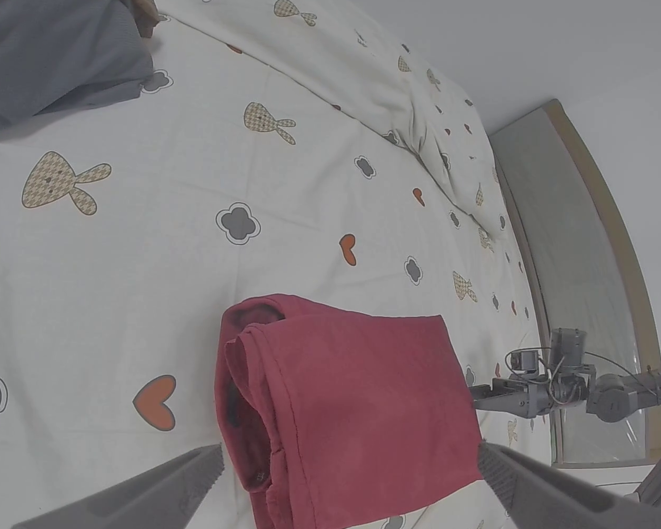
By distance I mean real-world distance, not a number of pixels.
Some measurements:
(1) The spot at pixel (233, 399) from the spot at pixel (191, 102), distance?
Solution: approximately 13.5 inches
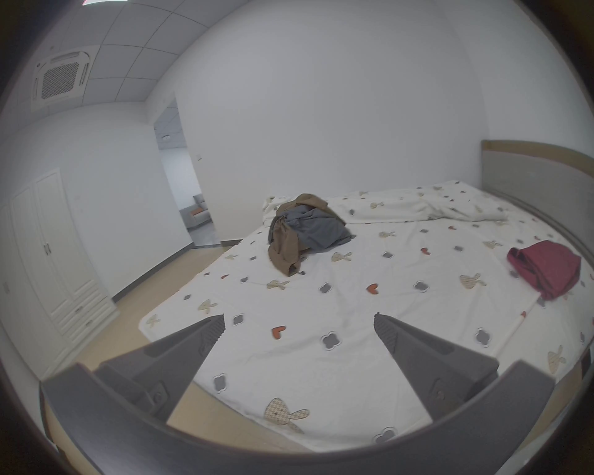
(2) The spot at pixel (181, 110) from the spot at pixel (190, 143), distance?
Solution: approximately 21.0 inches
